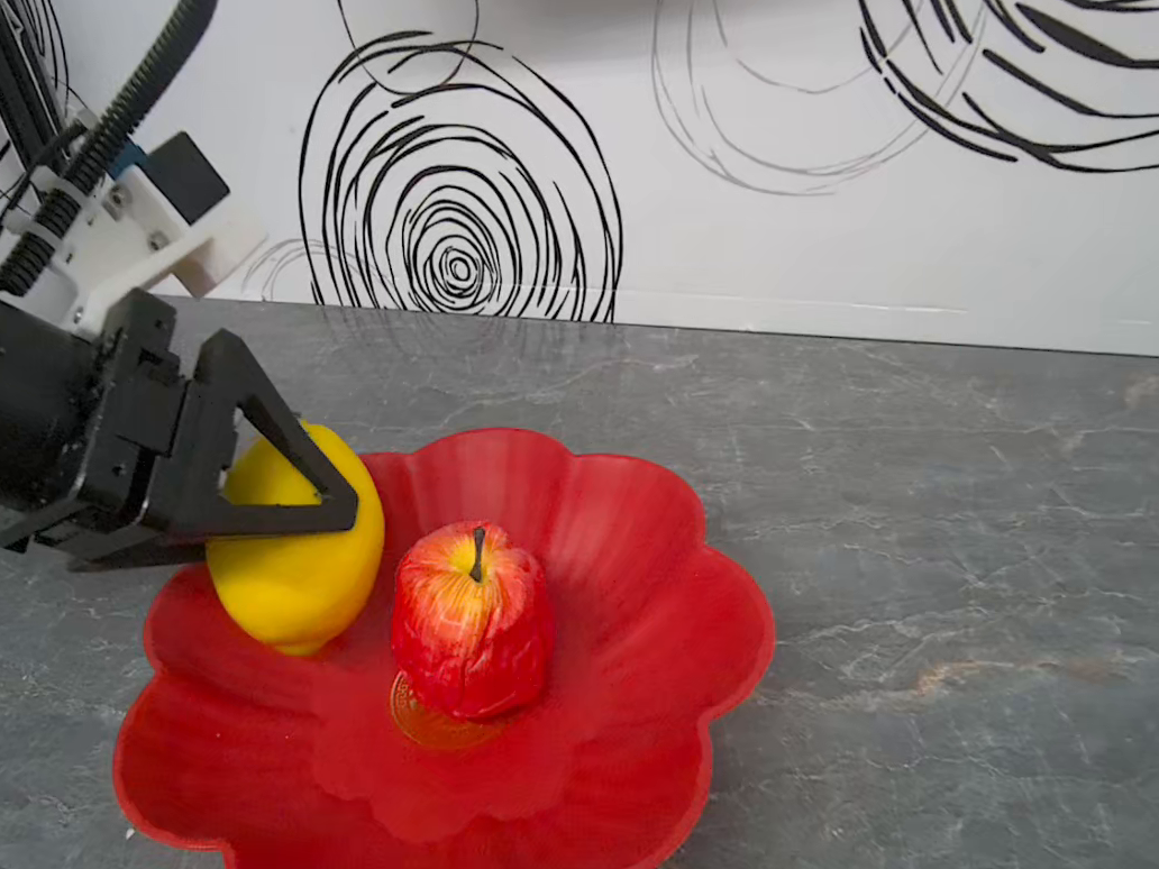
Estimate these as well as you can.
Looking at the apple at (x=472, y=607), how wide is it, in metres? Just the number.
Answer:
0.064
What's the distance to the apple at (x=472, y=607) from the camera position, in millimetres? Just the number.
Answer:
279
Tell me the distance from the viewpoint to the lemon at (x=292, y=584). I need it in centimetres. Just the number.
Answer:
28.6
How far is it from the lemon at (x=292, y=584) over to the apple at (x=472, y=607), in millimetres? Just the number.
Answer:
69
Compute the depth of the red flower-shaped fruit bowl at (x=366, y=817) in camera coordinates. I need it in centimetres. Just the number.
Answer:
29.4
